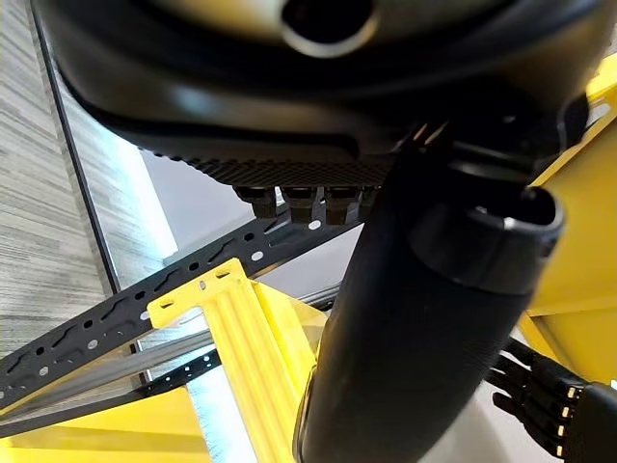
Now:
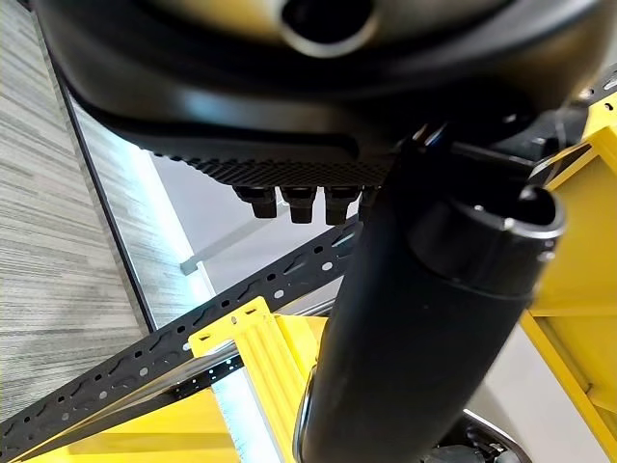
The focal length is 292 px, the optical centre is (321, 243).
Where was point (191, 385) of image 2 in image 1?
[164, 382]
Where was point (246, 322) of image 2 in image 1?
[217, 287]
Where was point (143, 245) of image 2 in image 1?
[123, 235]
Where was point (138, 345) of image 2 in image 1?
[88, 314]
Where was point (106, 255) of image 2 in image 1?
[82, 242]
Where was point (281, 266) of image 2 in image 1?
[261, 225]
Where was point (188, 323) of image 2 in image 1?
[149, 288]
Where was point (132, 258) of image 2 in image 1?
[110, 247]
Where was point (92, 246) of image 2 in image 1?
[66, 232]
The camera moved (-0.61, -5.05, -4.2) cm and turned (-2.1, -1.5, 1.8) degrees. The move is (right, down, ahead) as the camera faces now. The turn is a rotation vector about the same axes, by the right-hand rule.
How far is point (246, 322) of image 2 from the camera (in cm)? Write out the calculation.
In image 1: (217, 287)
Lens distortion: small
Without the rotation = (217, 287) rotated by (2.1, 1.5, -1.8) degrees = (227, 279)
Disparity in y = 279 - 322 = -43 px
Pixels from centre = 279 - 243 = 36 px
Depth = (focal length * move down - pixels from centre * move ahead) / disparity = (292 * (-5.05) - 36 * (-4.2)) / (-43) = (-1474.6 - (-151.2)) / (-43) = -1323.4 / (-43) = 30.8 cm
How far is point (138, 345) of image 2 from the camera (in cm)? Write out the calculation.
In image 1: (88, 314)
Lens distortion: small
Without the rotation = (88, 314) rotated by (2.1, 1.5, -1.8) degrees = (104, 308)
Disparity in y = 308 - 345 = -37 px
Pixels from centre = 308 - 243 = 65 px
Depth = (focal length * move down - pixels from centre * move ahead) / disparity = (292 * (-5.05) - 65 * (-4.2)) / (-37) = (-1474.6 - (-273)) / (-37) = -1201.6 / (-37) = 32.5 cm
